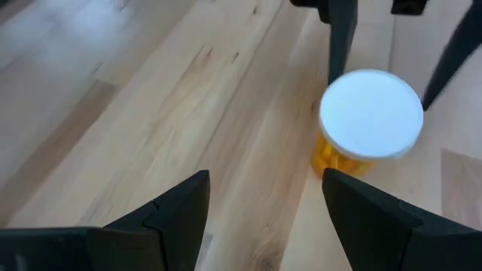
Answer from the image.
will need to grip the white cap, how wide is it Probably around 47 millimetres.
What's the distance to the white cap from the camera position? The camera is 118 millimetres from the white cap.
